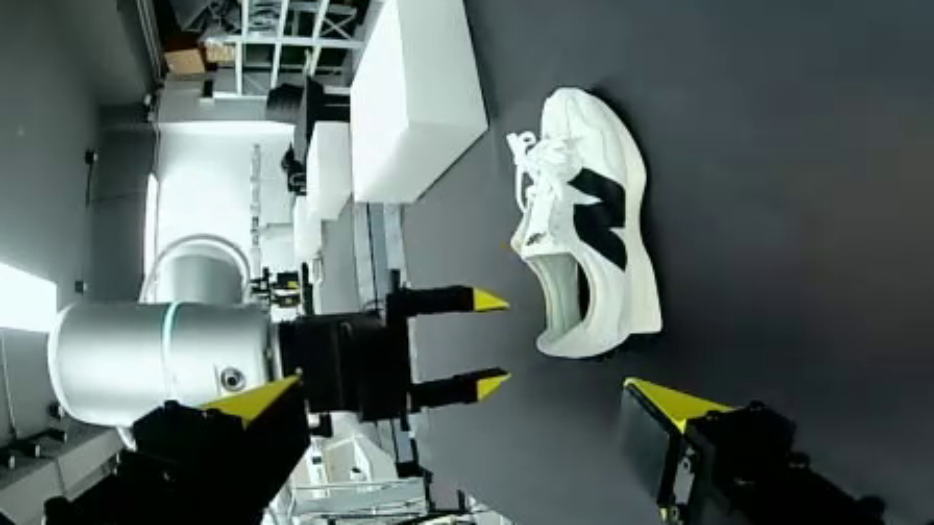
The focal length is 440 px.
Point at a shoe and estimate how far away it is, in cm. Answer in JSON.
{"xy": [580, 230], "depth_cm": 39.3}
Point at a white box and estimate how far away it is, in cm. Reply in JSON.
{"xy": [418, 105], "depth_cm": 65.4}
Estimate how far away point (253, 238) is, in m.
3.909
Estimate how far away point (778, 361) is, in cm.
28.1
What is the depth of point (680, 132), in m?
0.376
